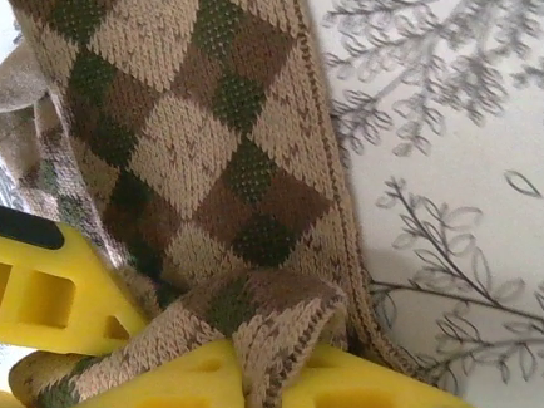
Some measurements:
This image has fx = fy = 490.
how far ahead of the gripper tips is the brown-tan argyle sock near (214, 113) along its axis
3.2 centimetres.

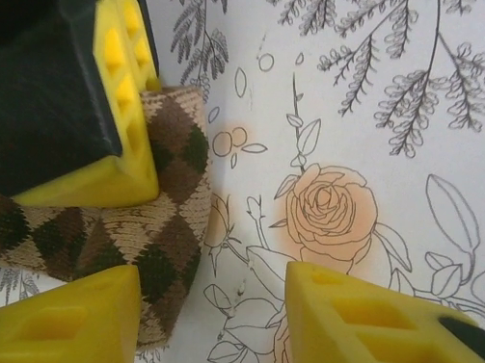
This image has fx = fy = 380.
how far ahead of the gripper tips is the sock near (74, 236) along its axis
4.2 centimetres.

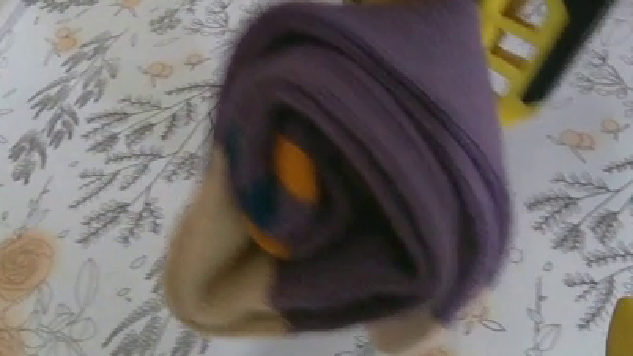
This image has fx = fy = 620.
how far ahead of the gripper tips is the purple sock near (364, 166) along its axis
2.4 centimetres.

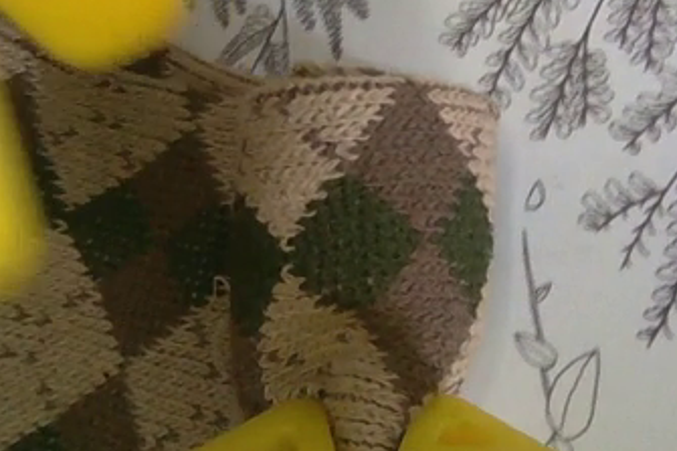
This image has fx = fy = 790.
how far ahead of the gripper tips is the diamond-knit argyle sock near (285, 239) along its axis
0.6 centimetres.

